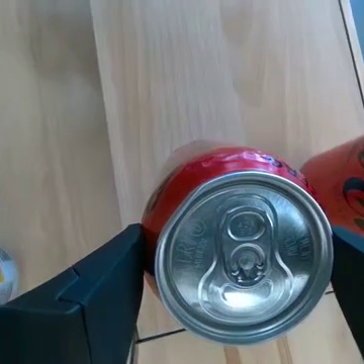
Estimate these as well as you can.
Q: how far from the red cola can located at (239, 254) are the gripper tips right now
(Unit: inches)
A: 0.6 inches.
